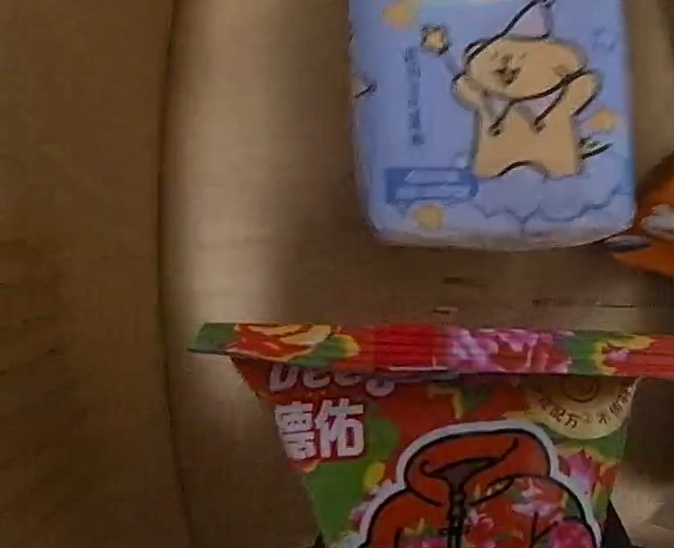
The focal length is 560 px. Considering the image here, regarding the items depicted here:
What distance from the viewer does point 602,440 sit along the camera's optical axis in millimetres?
78

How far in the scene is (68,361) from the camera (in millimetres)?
109

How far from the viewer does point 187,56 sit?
0.158 metres

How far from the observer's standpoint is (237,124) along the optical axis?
0.538 ft

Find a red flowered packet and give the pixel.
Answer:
(463, 519)

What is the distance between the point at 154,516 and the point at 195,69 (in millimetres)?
132

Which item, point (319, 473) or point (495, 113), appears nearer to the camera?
point (319, 473)

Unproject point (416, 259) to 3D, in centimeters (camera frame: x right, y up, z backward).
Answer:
(2.3, 0.4, -16.2)

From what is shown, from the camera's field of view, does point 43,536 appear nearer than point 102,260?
Yes

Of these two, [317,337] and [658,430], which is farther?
[658,430]

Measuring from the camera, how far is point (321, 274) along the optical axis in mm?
166

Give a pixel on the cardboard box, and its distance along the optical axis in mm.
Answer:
(37, 247), 99 mm

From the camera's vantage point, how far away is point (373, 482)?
0.274 feet

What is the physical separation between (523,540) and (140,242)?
11.7 centimetres

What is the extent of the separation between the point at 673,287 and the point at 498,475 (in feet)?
0.379

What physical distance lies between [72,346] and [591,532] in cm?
10.9

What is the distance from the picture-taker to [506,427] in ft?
0.262

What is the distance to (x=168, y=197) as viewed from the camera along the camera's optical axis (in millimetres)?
159

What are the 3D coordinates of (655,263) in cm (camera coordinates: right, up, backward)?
(9.4, 0.5, -14.7)
